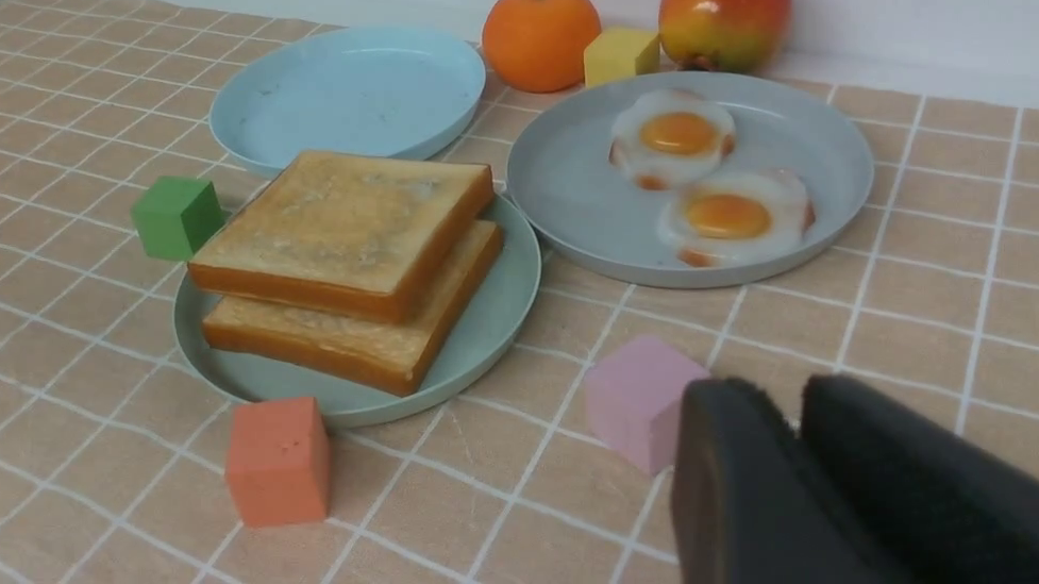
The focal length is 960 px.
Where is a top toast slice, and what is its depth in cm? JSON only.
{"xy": [336, 245], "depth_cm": 45.9}
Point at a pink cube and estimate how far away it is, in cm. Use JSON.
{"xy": [638, 380], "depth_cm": 38.0}
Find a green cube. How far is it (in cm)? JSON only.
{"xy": [176, 213], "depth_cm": 53.0}
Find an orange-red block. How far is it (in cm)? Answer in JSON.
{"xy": [279, 441], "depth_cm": 38.4}
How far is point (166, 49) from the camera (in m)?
0.785
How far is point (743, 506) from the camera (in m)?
0.086
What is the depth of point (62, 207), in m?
0.617
